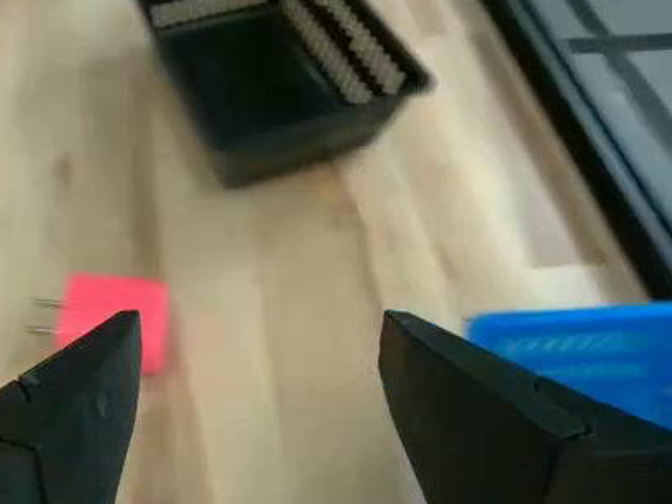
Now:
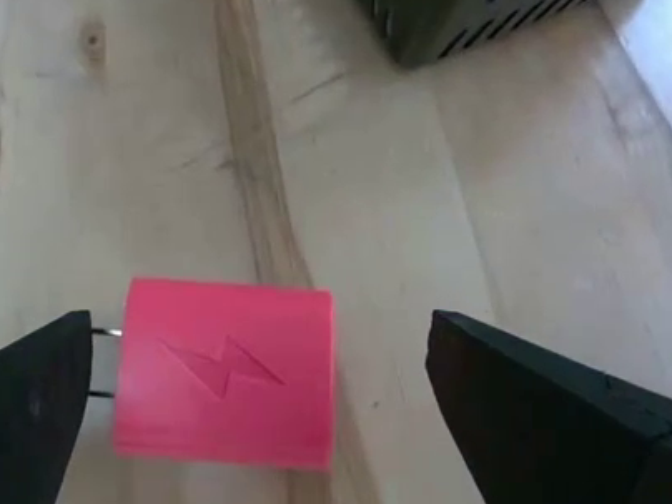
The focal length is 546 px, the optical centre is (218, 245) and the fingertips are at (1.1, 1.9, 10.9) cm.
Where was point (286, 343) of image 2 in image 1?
[144, 307]
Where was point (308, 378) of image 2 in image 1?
[152, 320]
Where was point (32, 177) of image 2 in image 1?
[24, 235]
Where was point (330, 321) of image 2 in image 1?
[166, 299]
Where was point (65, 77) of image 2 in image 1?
[48, 185]
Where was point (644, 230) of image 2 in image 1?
[343, 275]
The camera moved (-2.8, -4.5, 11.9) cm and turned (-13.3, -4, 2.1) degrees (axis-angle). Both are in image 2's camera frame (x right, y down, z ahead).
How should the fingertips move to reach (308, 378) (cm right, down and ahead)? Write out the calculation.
Same point in image 1: (152, 320)
Lens distortion: small
With the camera's turn undone = (152, 320) rotated by (13.3, 4, -2.1) degrees = (191, 194)
Parallax in y = 194 - 378 = -184 px
Pixels from centre = 194 - 245 = -51 px
Depth = (focal length · move down - pixels from centre · move ahead) / parallax = (546 · (-4.5) - (-51) · 11.9) / (-184) = (-2457 - (-606.9)) / (-184) = -1850.1 / (-184) = 10.1 cm
Right of the camera = (x - centre x) · depth / focal length = (308 - 218) · 10.1 / 546 = 1.7 cm
Down from the camera = (y - centre y) · depth / focal length = (378 - 245) · 10.1 / 546 = 2.5 cm
Offset = (right, down, depth) - fingertips = (1.7, 2.5, 10.1) - (1.1, 1.9, 10.9) = (0.6, 0.6, -0.8) cm
Between the fingers? yes
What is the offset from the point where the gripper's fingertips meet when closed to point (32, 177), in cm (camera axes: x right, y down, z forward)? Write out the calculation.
Same point in image 1: (24, 235)
Lens distortion: small
With the camera's turn undone = (24, 235) rotated by (13.3, 4, -2.1) degrees = (58, 114)
Parallax in y = 114 - 177 = -63 px
Pixels from centre = 114 - 245 = -131 px
Depth = (focal length · move down - pixels from centre · move ahead) / parallax = (546 · (-4.5) - (-131) · 11.9) / (-63) = (-2457 - (-1558.9)) / (-63) = -898.1 / (-63) = 14.3 cm
Right of the camera = (x - centre x) · depth / focal length = (32 - 218) · 14.3 / 546 = -4.9 cm
Down from the camera = (y - centre y) · depth / focal length = (177 - 245) · 14.3 / 546 = -1.8 cm
Offset = (right, down, depth) - fingertips = (-4.9, -1.8, 14.3) - (1.1, 1.9, 10.9) = (-6.0, -3.7, 3.4) cm
Between the fingers? no
